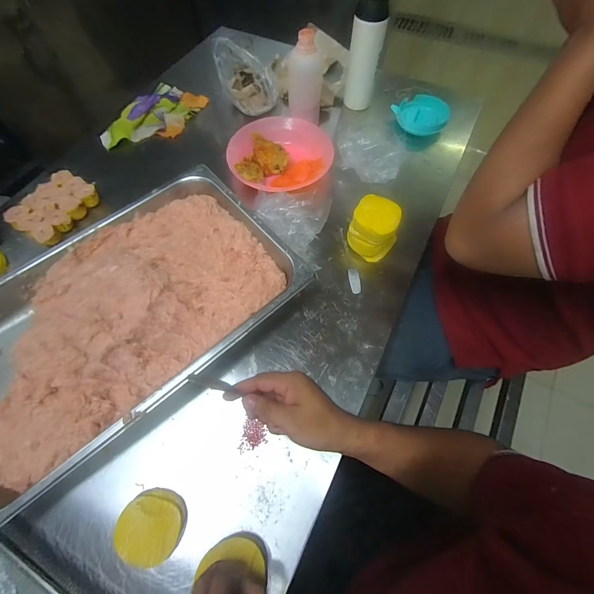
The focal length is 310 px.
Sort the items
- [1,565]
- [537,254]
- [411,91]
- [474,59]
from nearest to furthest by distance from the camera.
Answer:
1. [537,254]
2. [1,565]
3. [411,91]
4. [474,59]

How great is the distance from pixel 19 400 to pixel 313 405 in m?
0.393

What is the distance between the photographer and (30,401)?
0.404 m

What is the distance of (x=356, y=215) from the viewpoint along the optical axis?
1.694 ft

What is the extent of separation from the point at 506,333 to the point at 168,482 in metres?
0.588

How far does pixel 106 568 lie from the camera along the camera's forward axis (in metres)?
0.373

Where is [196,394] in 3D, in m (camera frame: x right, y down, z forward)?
(-0.153, 0.148, 0.465)

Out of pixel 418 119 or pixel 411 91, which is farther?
pixel 411 91

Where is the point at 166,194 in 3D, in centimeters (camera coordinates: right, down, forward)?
(-24.1, -19.0, 56.5)

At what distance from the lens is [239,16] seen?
5.920 ft

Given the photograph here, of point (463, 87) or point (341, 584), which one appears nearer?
point (341, 584)

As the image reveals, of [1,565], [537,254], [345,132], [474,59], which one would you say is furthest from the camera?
[474,59]

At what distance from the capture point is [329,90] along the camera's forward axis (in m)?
0.728

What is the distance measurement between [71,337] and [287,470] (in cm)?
35.2

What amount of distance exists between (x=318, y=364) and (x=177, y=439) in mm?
232

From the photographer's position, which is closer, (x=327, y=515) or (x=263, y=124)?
(x=327, y=515)

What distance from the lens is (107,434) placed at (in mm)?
378

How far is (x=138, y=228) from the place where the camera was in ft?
1.771

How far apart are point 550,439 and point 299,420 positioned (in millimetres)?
1397

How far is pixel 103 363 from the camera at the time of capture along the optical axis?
43.2cm

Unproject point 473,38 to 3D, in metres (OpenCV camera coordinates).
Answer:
(0.824, -1.204, 1.432)

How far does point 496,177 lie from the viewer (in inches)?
13.43

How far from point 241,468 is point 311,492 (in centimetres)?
10.0
